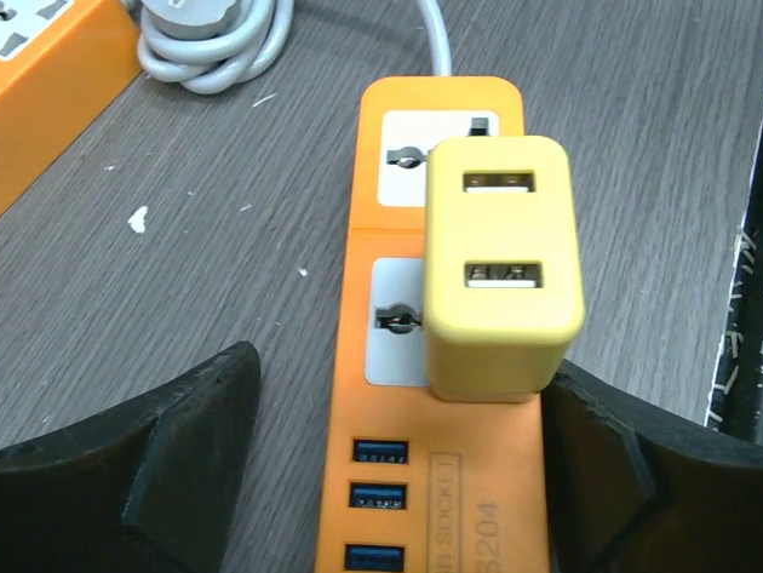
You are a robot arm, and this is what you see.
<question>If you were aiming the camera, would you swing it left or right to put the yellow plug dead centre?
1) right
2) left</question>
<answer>1</answer>
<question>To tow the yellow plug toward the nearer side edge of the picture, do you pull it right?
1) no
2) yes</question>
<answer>2</answer>
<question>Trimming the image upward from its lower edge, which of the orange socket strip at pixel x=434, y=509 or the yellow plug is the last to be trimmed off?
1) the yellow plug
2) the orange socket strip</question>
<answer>1</answer>
